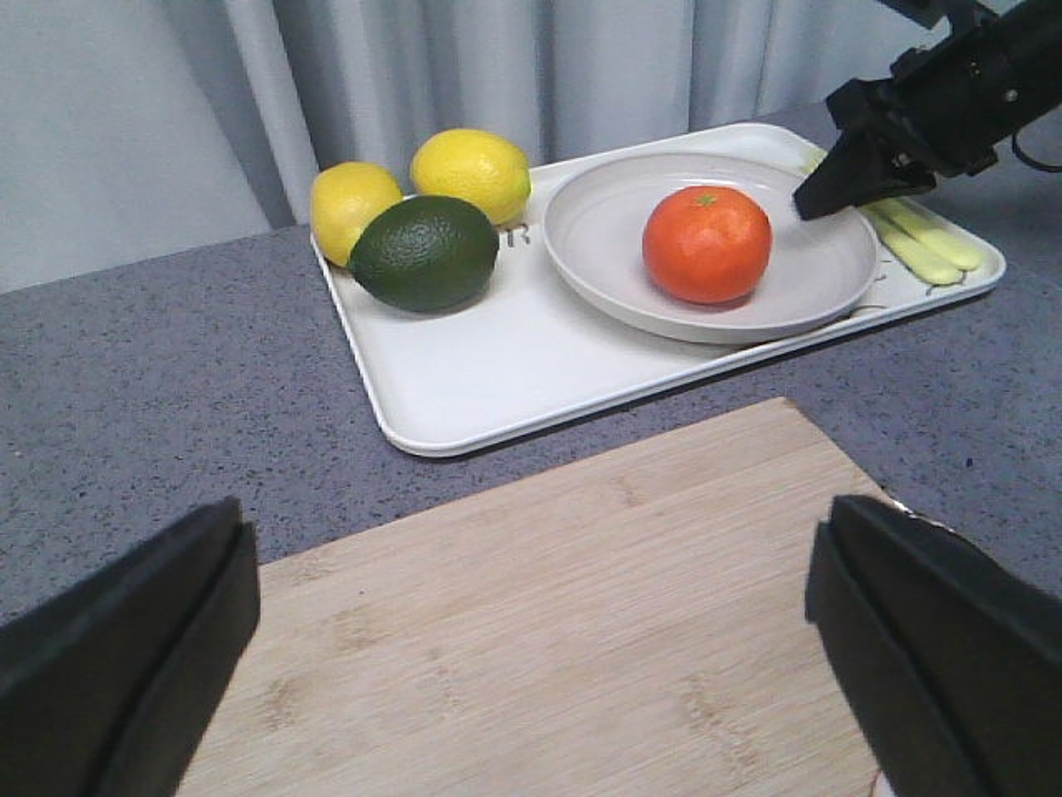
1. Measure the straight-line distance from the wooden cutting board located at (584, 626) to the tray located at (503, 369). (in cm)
around 17.1 centimetres
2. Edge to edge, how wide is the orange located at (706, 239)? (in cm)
around 6.9 centimetres
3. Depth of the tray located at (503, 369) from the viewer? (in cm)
around 43.7 centimetres
